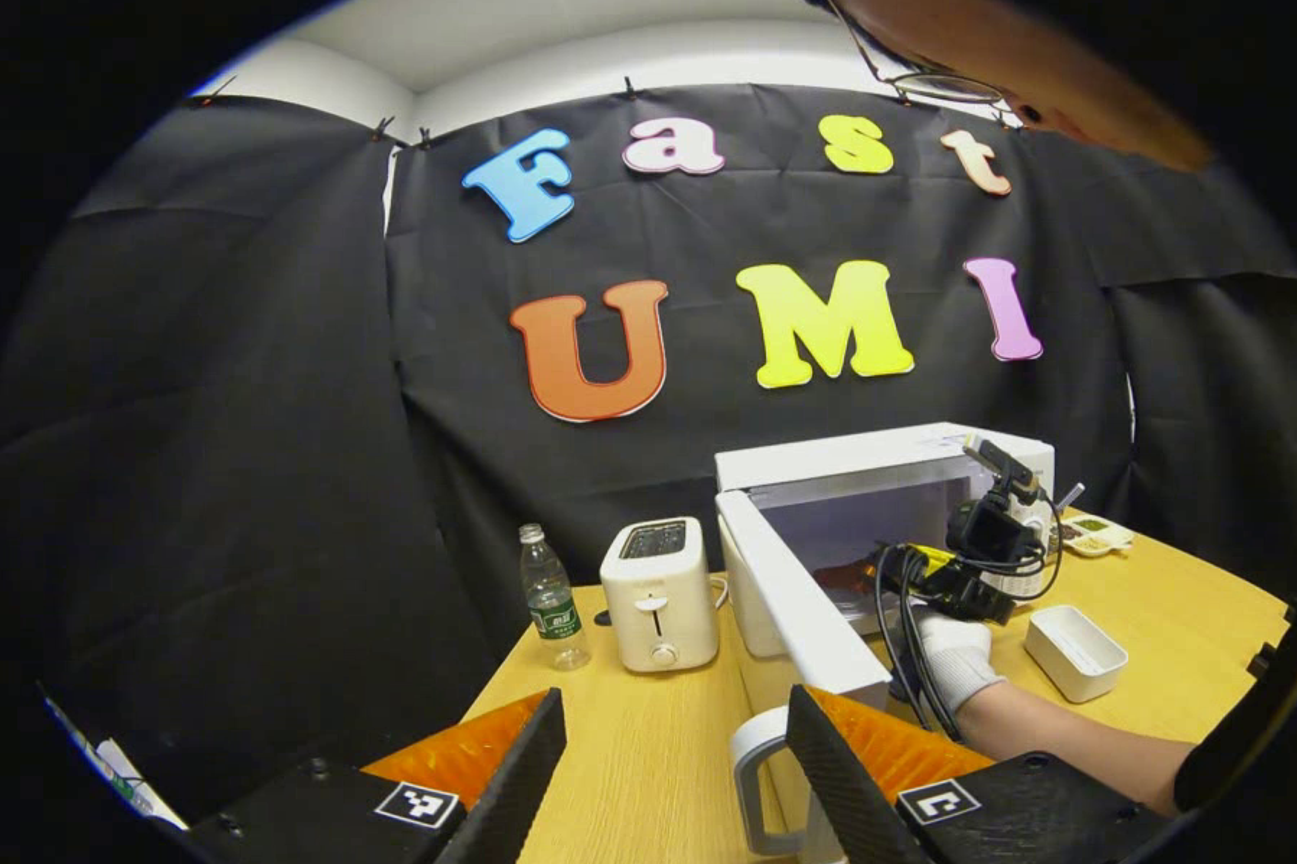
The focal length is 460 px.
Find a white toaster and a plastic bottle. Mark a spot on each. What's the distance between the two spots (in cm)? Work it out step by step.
White toaster: pixel (654, 569), depth ≈ 48.6 cm
Plastic bottle: pixel (546, 579), depth ≈ 50.8 cm
Offset across the image ≈ 12.9 cm
Depth offset = 50.8 − 48.6 = 2.2 cm
Distance = √(offset across the image² + depth offset²) = √(12.9² + 2.2²) = 13.1 cm
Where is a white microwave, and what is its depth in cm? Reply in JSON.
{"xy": [827, 496], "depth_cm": 44.7}
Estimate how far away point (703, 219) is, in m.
0.779
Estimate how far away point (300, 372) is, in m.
0.534
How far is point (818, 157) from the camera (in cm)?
74.3
